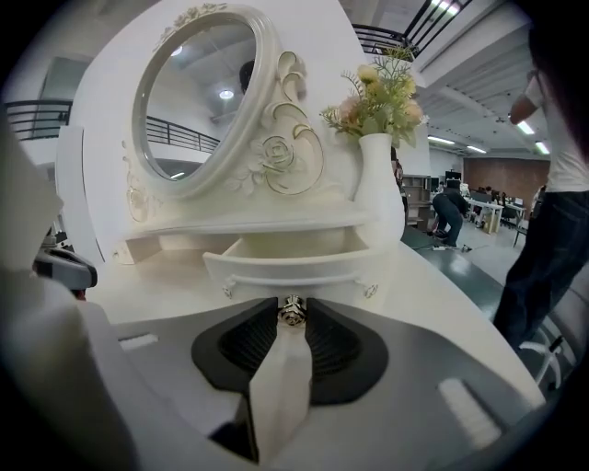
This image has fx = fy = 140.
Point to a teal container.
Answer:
not visible
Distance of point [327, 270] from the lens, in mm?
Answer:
107 millimetres
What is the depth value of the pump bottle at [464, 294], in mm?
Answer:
not visible
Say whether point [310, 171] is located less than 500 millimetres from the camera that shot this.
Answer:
yes
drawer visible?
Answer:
yes
